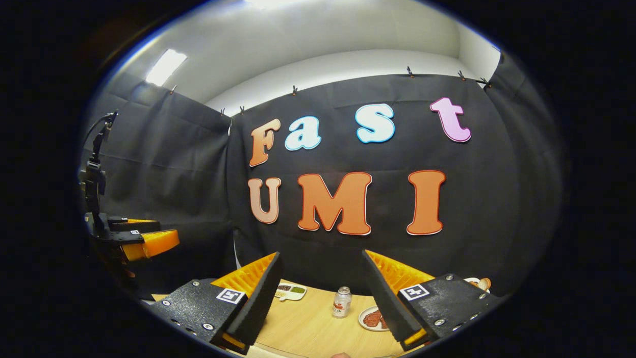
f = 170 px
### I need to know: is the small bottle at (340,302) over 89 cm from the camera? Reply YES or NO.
NO

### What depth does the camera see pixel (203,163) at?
approx. 95.9 cm

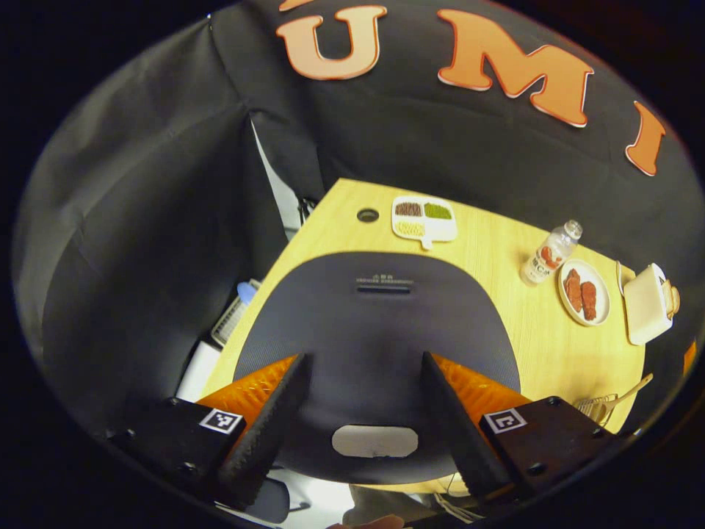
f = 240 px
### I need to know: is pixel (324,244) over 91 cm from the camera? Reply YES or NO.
NO

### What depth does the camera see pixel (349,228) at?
approx. 59.9 cm

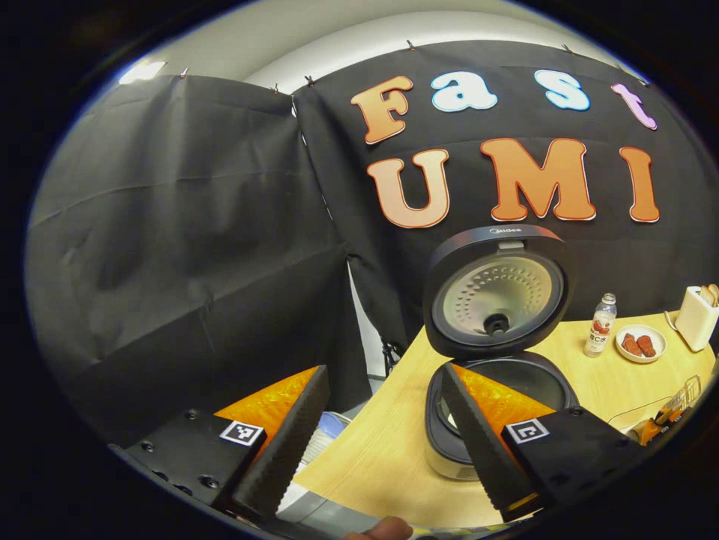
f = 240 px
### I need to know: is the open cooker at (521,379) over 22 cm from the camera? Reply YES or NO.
YES

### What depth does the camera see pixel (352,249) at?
approx. 112.9 cm

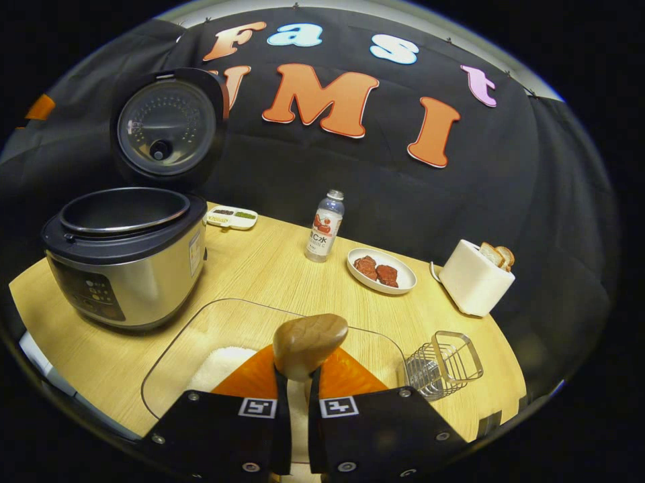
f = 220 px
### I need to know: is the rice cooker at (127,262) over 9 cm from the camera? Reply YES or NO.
YES

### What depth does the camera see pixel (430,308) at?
approx. 44.4 cm

